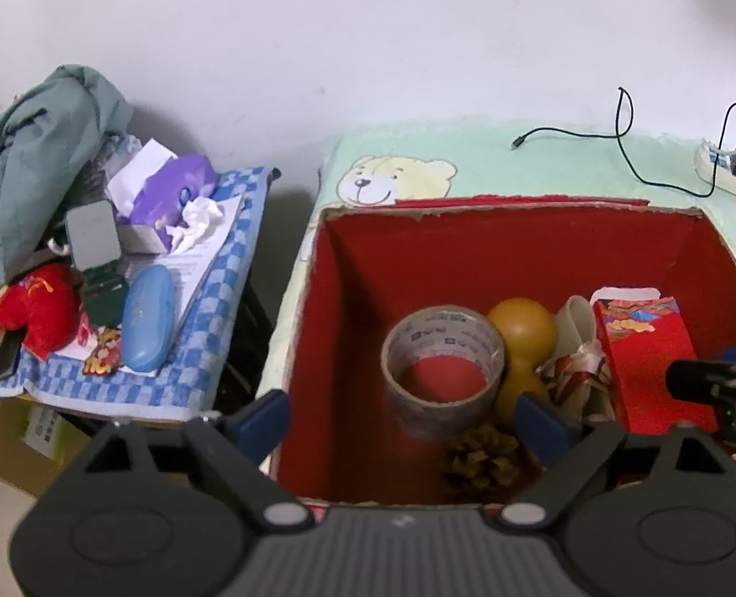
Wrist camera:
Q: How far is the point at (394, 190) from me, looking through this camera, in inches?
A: 19.6 inches
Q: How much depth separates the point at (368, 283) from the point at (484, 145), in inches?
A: 9.0 inches
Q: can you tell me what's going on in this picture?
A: a gripper is over an open box holding several items, including a roll of tape and a pinecone, with a cluttered small table off to the left.
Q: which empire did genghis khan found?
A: the mongol empire
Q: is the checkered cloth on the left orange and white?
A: no, it's blue and white
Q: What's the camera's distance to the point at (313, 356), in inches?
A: 9.0 inches
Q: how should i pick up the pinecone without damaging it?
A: close the gripper gently around its middle so the brittle scales don't snap.
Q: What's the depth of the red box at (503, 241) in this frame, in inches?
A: 10.8 inches
